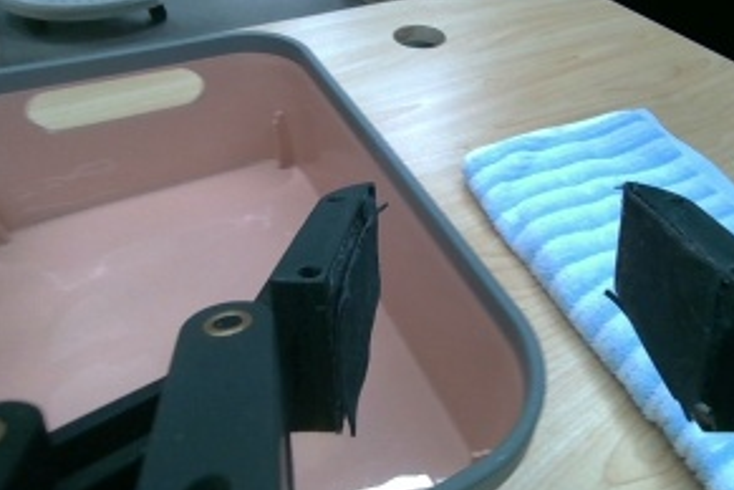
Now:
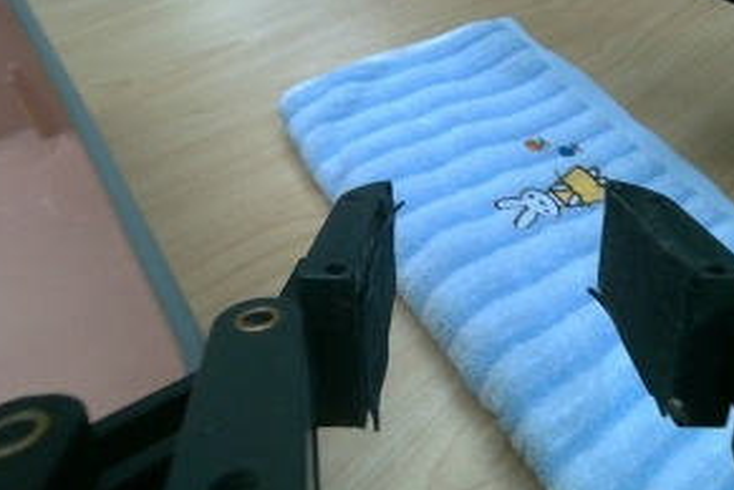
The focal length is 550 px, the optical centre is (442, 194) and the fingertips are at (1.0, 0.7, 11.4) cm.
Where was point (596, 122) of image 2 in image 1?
[723, 205]
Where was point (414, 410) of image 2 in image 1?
[588, 414]
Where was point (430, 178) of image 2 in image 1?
[592, 235]
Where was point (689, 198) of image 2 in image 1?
out of view
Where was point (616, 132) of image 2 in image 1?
out of view
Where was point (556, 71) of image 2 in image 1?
[687, 159]
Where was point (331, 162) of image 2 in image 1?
[510, 213]
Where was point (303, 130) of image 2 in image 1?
[486, 185]
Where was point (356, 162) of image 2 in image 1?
[532, 216]
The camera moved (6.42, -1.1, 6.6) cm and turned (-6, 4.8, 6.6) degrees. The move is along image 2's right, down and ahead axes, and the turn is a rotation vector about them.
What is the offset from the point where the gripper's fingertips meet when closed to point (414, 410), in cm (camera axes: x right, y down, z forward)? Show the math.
Match in image 1: (588, 414)
Lens distortion: small
Corrected for the turn = (588, 414) rotated by (6, -4.8, -6.6) degrees = (555, 332)
Disparity in x = 555 - 414 = 141 px
Pixels from centre = 555 - 442 = 113 px
Depth = (focal length * move right - pixels from centre * move ahead) / disparity = (550 * 6.42 - 113 * 6.6) / 141 = (3531 - 745.8) / 141 = 2785.2 / 141 = 19.8 cm
Right of the camera = (x - centre x) * depth / focal length = (414 - 442) * 19.8 / 550 = -1.0 cm
Down from the camera = (y - centre y) * depth / focal length = (410 - 194) * 19.8 / 550 = 7.8 cm
From the fingertips = (right, down, depth) - fingertips = (-1.0, 7.8, 19.8) - (1.0, 0.7, 11.4) = (-2.0, 7.1, 8.4) cm
Between the fingers? no
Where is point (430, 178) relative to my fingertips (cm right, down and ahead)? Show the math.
Match in image 1: (592, 235)
Lens distortion: small
Corrected for the turn = (592, 235) rotated by (6, -4.8, -6.6) degrees = (544, 163)
Disparity in x = 544 - 430 = 114 px
Pixels from centre = 544 - 442 = 102 px
Depth = (focal length * move right - pixels from centre * move ahead) / disparity = (550 * 6.42 - 102 * 6.6) / 114 = (3531 - 673.2) / 114 = 2857.8 / 114 = 25.1 cm
Right of the camera = (x - centre x) * depth / focal length = (430 - 442) * 25.1 / 550 = -0.5 cm
Down from the camera = (y - centre y) * depth / focal length = (178 - 194) * 25.1 / 550 = -0.7 cm
From the fingertips = (right, down, depth) - fingertips = (-0.5, -0.7, 25.1) - (1.0, 0.7, 11.4) = (-1.5, -1.4, 13.7) cm
Between the fingers? no
